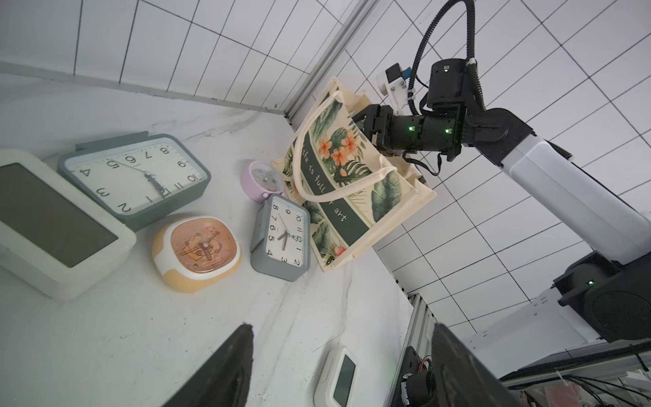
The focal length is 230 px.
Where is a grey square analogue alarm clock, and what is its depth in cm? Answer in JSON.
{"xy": [281, 232], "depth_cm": 42.5}
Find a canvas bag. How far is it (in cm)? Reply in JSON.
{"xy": [358, 190], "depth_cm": 38.8}
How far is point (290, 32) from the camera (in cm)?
56.2
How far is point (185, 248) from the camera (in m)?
0.297
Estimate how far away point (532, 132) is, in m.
0.308
